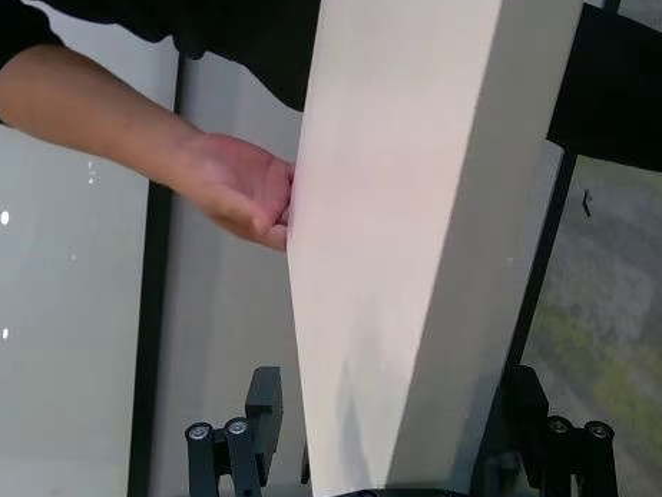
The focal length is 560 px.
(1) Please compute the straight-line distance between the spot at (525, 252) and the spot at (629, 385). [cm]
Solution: About 48.2 centimetres.
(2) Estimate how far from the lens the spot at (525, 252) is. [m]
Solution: About 1.531 metres.
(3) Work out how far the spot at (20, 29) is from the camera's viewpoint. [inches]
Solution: About 20.4 inches.
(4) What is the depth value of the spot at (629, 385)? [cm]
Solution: About 114.7 centimetres.
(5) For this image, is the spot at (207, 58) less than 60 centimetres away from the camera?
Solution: Nope.
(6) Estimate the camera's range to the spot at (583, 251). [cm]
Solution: About 135.5 centimetres.
